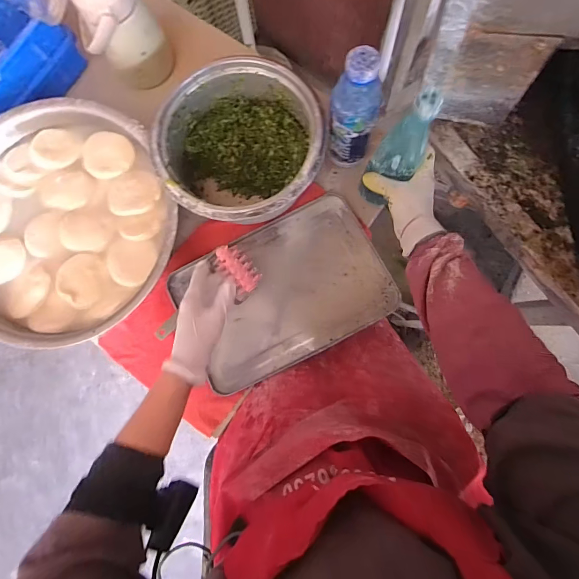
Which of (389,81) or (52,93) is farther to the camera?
(389,81)

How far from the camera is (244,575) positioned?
0.842ft

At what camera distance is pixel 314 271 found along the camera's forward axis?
1.979 feet

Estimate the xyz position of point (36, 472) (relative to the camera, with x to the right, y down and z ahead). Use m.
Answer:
(-1.016, 0.736, 1.400)

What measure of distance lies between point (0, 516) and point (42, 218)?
4.959ft

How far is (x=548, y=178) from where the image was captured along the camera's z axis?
0.49 meters

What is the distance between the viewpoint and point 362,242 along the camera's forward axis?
59.1 cm

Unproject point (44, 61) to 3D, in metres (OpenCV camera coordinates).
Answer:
(-0.432, -0.402, 0.614)

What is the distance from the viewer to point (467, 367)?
37.5cm

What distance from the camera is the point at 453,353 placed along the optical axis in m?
0.39

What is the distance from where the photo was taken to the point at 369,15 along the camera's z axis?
3.410 feet

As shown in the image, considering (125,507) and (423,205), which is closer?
(125,507)

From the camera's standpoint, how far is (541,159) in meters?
0.50

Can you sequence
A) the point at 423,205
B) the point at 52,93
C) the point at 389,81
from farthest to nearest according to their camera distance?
1. the point at 389,81
2. the point at 52,93
3. the point at 423,205

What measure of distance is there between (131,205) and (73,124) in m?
0.17

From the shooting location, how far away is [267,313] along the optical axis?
602 millimetres

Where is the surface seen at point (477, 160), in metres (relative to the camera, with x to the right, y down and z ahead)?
(0.279, -0.192, 0.519)

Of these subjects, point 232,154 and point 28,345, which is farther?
point 232,154

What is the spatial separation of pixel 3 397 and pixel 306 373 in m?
1.48

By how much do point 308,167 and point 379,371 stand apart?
340 mm

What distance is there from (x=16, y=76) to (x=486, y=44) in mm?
716

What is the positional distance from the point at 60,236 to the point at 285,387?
0.43 metres

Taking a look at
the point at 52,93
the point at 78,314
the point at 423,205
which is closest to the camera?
the point at 423,205
